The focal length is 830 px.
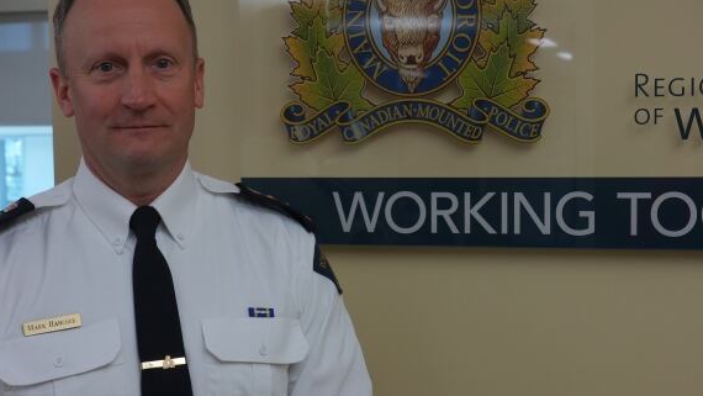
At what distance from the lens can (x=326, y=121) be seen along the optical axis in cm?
187

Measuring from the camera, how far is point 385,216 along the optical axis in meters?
1.86

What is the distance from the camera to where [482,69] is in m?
1.77

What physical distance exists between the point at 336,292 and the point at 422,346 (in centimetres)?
51

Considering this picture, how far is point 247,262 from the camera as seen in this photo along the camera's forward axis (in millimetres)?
1402

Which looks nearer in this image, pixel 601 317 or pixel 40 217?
pixel 40 217

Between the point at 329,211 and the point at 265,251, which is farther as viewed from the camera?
the point at 329,211

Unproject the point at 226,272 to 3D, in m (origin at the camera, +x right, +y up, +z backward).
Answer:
(-0.21, -0.12, -1.38)

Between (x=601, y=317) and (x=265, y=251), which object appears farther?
(x=601, y=317)

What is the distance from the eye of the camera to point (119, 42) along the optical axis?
49.3 inches

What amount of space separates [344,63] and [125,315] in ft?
2.65

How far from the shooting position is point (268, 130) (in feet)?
6.32

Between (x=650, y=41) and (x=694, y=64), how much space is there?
10cm

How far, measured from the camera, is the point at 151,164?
4.18ft

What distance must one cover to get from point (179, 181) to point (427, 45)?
69 centimetres

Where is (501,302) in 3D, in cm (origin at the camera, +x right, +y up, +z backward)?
(33, -23, -185)

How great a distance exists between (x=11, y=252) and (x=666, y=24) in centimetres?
132

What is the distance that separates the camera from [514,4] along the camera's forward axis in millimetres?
1757

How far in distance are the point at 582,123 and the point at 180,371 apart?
987 mm

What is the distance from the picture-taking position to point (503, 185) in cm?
179

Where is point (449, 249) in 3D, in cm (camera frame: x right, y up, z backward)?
(22, -11, -186)
